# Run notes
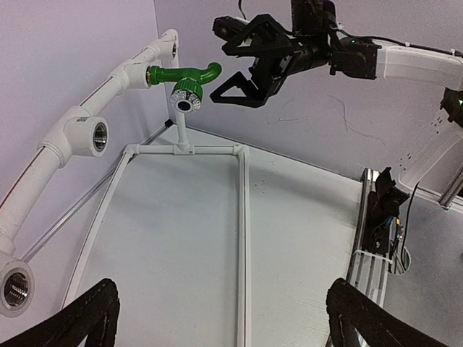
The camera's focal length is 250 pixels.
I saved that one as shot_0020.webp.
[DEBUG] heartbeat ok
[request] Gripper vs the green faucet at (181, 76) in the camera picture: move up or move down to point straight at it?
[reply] up
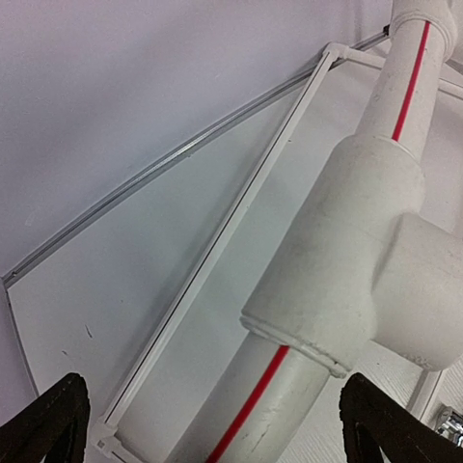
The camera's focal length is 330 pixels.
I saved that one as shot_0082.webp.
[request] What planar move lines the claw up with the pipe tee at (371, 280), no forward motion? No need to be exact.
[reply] 36 mm right; 44 mm up
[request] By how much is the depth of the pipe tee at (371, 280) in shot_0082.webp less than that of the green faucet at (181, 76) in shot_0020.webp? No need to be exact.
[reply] 230 mm
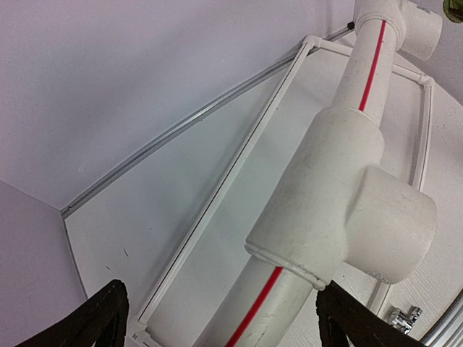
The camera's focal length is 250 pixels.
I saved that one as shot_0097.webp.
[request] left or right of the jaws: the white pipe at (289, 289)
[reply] right
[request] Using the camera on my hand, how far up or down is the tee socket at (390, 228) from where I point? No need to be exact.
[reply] 43 mm up
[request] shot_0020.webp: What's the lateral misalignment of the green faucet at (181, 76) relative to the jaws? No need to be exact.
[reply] 59 mm left
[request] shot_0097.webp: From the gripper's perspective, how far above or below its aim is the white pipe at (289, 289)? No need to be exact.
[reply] 24 mm up
